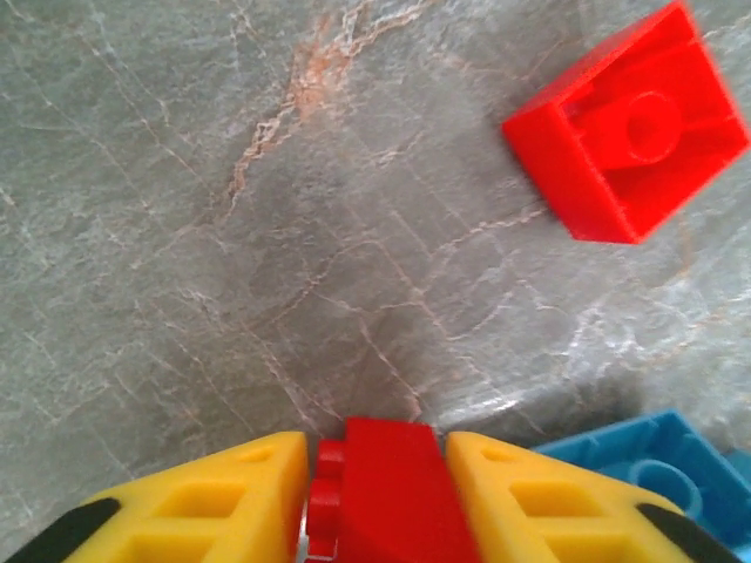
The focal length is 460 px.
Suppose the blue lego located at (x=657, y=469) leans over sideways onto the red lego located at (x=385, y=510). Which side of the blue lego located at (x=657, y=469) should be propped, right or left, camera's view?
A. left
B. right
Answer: A
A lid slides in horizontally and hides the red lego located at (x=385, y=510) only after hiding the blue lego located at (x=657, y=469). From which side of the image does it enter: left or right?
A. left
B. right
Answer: B
